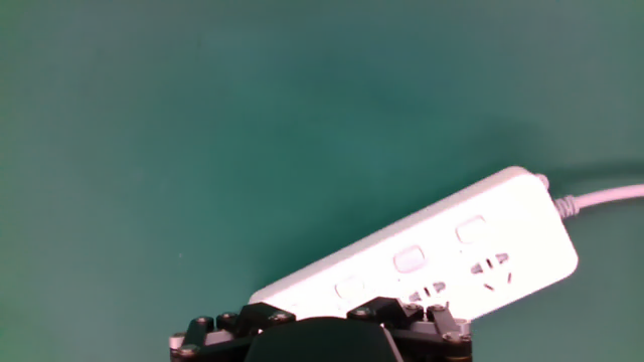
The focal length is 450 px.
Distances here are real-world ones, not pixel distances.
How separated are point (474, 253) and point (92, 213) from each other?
0.832 feet

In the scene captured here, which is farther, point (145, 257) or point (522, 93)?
point (145, 257)

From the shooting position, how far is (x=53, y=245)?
320mm

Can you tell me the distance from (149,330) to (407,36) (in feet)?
0.884

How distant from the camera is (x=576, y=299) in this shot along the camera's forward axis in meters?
0.308

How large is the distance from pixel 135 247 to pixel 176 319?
60 millimetres

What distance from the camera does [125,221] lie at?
0.313 metres

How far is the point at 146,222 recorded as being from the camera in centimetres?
31.2

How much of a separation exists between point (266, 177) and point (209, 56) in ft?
0.274

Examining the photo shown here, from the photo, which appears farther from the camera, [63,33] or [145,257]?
[145,257]

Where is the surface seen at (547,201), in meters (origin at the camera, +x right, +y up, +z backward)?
(0.130, -0.008, -0.267)

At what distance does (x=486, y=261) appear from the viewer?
276mm

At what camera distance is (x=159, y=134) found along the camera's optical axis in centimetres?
29.7

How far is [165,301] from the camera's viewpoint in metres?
0.325

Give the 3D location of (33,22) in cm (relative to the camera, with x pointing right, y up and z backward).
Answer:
(-18.3, 10.3, -28.4)

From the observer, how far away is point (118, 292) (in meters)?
0.325

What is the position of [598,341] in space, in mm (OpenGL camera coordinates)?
(188, -106, -313)

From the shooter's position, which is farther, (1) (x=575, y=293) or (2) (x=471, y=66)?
(1) (x=575, y=293)

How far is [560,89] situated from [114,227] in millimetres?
304

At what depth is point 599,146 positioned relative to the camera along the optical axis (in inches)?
11.23

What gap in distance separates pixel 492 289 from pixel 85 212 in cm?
27.3
